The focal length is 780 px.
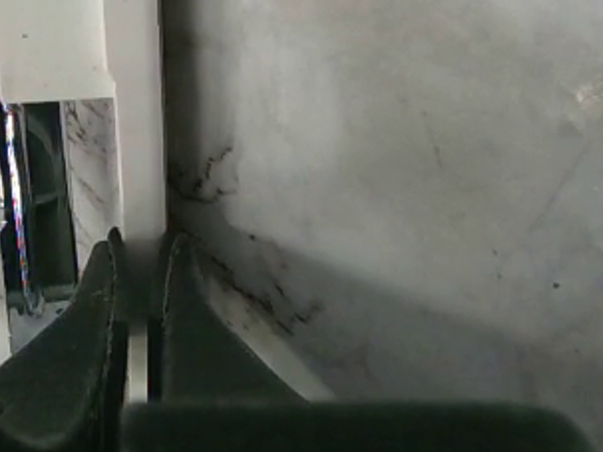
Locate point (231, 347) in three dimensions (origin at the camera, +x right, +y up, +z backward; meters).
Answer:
(-0.009, -0.014, -0.095)

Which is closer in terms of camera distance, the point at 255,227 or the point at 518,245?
the point at 518,245

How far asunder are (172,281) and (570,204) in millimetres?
56

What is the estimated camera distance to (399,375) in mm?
129

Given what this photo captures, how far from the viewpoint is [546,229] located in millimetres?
103

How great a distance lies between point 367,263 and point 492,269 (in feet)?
0.07

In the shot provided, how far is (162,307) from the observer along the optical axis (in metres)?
0.11

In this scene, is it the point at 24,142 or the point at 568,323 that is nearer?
the point at 568,323

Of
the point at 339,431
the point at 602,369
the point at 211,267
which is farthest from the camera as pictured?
the point at 211,267

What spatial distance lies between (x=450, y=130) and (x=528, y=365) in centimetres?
3.3

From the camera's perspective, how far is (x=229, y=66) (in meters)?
0.14

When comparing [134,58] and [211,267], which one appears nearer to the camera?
[134,58]

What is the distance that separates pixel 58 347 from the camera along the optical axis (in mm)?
92

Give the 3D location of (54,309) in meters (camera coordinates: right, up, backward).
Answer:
(-0.049, -0.017, -0.152)

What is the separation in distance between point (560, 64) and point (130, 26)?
6.5 cm

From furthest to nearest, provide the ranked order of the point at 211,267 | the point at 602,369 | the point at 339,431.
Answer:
the point at 211,267 > the point at 602,369 > the point at 339,431

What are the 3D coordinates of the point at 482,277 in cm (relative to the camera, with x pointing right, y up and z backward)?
(2.4, -0.7, -11.3)

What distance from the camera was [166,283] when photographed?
119 millimetres

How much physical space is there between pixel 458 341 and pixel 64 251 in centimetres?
7.4

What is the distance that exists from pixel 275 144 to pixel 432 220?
0.03 metres

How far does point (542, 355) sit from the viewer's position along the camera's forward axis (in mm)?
110

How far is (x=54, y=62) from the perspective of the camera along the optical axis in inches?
4.85

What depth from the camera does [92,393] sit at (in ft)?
0.26
